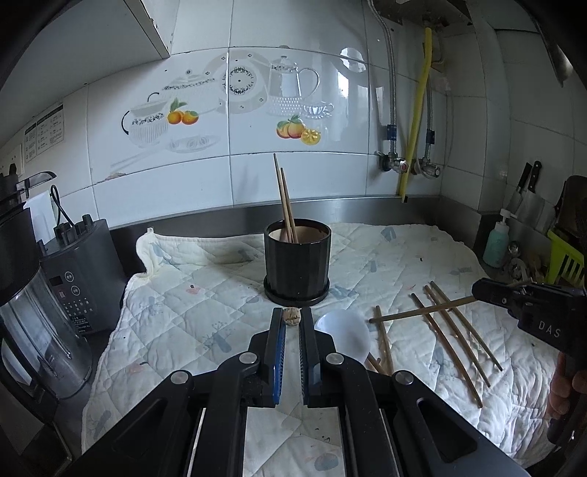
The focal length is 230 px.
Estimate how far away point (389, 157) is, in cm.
49.3
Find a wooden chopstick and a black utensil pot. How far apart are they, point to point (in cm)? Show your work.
Wooden chopstick: at (416, 300), depth: about 34.7 cm
Black utensil pot: at (296, 280), depth: about 33.7 cm
Difference in the image plane: about 21.4 cm
Depth difference = 34.7 - 33.7 = 1.0 cm
Total distance = sqrt(difference in the image plane^2 + depth difference^2) = sqrt(21.4^2 + 1.0^2) = 21.4 cm
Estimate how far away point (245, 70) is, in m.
0.339
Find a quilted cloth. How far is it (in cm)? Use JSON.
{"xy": [198, 303], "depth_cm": 35.1}
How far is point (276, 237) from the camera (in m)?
0.382
